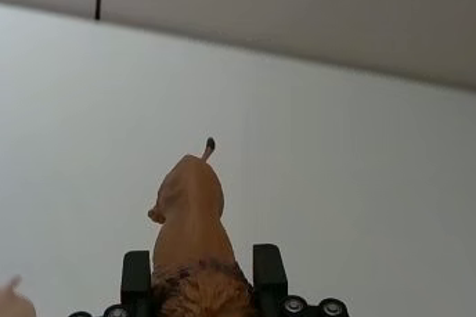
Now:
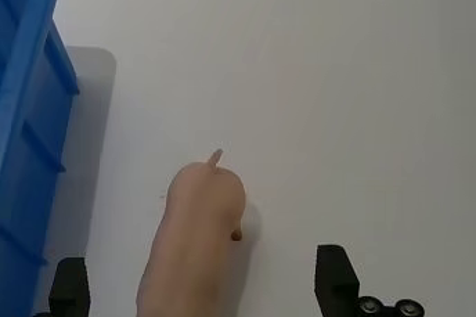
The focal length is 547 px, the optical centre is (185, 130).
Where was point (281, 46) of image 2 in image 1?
[105, 198]
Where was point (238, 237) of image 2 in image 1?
out of view
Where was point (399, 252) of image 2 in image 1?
out of view
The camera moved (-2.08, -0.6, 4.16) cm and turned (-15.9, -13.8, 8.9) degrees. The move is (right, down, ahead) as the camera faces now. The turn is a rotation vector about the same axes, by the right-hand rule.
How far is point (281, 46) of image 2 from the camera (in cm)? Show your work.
Match in image 1: (105, 198)
Lens distortion: small
Without the rotation = (105, 198) rotated by (15.9, 13.8, -8.9) degrees = (237, 46)
Shift in x = 237 - 281 = -44 px
Pixels from centre = 237 - 185 = 52 px
Depth = (focal length * move right - pixels from centre * move ahead) / shift = (547 * (-2.08) - 52 * 4.16) / (-44) = (-1137.76 - 216.32) / (-44) = -1354.08 / (-44) = 30.8 cm
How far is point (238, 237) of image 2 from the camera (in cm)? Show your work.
Match in image 1: out of view, so can't triangulate
Depth ≈ 24.4 cm
